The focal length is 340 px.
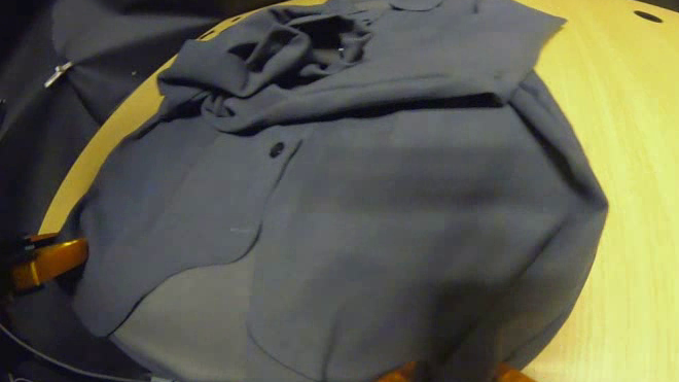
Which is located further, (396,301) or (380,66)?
(380,66)

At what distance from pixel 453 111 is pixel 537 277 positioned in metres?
0.147

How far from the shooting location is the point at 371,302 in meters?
0.148

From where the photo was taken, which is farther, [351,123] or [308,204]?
[351,123]

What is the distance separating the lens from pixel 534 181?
0.529 feet

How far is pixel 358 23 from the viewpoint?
25.6 cm

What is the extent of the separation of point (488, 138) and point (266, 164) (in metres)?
0.157

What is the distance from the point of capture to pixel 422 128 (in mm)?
219

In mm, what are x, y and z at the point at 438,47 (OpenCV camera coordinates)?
(69, -133, 235)

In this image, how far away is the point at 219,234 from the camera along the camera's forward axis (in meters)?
0.219

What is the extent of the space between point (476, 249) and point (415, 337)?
5.7cm

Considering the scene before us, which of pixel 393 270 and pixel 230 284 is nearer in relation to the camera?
pixel 393 270

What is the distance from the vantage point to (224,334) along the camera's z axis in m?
0.166

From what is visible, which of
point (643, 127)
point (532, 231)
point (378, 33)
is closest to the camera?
point (532, 231)

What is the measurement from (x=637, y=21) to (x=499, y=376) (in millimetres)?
579

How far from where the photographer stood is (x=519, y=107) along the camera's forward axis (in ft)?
0.659

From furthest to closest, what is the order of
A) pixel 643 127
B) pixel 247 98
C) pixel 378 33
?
1. pixel 378 33
2. pixel 247 98
3. pixel 643 127

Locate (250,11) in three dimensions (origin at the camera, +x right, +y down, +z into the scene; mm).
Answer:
(-280, -530, 735)

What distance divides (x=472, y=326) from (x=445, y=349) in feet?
0.055

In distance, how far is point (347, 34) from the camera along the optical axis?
0.268 meters

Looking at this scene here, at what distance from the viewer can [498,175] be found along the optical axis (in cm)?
17.3

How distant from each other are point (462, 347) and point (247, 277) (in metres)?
0.127

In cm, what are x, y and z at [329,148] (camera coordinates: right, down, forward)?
(-0.8, -3.3, 23.2)
